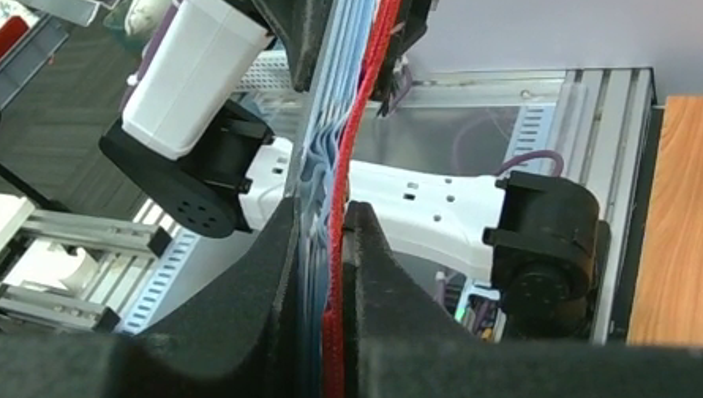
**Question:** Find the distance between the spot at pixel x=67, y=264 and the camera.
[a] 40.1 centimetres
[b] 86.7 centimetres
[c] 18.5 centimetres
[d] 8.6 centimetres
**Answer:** b

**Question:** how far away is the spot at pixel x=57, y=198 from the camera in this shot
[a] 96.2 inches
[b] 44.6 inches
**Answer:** a

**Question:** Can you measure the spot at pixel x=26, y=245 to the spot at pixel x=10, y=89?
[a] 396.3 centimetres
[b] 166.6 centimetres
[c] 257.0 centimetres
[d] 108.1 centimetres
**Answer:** c

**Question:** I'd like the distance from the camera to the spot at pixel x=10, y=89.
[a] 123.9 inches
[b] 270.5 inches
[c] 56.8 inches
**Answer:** a

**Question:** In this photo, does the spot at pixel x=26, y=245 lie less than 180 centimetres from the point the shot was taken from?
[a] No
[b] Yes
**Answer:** b

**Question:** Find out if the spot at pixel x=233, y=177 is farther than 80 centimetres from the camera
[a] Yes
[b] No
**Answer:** b

